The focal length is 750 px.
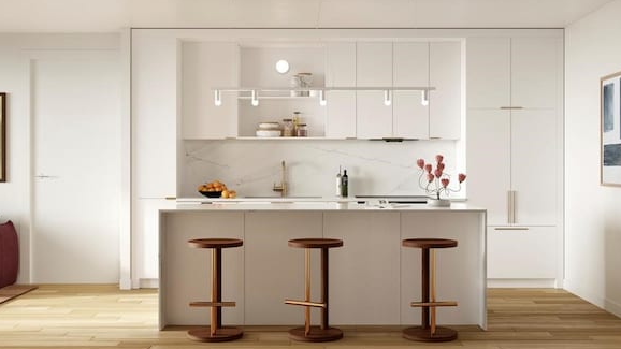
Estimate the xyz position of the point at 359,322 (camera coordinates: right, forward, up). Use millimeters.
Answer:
(384, 5860, -1164)

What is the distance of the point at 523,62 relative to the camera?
25.1ft

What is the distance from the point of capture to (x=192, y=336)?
5.45 metres

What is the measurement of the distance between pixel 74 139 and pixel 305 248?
3.71 metres

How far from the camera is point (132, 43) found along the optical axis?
767 centimetres

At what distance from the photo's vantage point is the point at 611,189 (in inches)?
248

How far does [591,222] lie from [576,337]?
1.67 m

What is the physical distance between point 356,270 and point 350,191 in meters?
2.31

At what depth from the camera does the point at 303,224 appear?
5.89m

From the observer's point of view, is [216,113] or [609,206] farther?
[216,113]

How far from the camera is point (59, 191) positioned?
800cm

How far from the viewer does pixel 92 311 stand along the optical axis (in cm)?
646

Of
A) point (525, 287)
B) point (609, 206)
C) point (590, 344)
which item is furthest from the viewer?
point (525, 287)

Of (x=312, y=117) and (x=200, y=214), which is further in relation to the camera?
(x=312, y=117)

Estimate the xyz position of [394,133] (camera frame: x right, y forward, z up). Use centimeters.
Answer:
(89, 787, 43)

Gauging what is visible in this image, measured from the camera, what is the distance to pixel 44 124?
26.2 ft

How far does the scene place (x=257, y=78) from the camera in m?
8.15

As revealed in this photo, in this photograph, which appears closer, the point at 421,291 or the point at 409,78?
the point at 421,291

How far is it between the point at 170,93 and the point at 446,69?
2891mm

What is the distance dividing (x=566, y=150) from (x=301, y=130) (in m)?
2.75

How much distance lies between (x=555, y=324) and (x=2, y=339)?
13.8ft

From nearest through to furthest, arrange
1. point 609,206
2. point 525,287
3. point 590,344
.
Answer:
point 590,344
point 609,206
point 525,287

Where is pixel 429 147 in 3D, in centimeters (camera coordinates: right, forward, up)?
(130, 814, 29)
